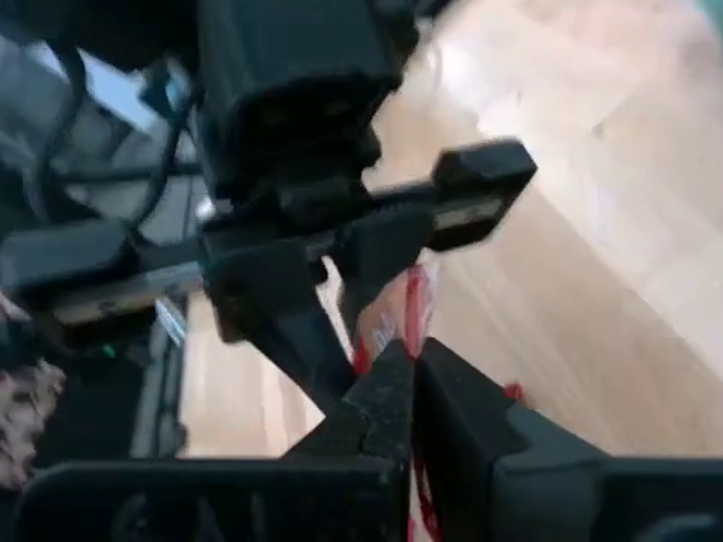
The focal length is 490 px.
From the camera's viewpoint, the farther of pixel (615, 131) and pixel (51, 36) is pixel (615, 131).
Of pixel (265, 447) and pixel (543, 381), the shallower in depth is pixel (543, 381).
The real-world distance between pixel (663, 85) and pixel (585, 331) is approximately 0.16 m.
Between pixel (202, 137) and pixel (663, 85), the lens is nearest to pixel (202, 137).
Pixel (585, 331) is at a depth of 0.25 m.
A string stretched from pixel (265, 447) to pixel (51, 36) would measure 0.32 m.
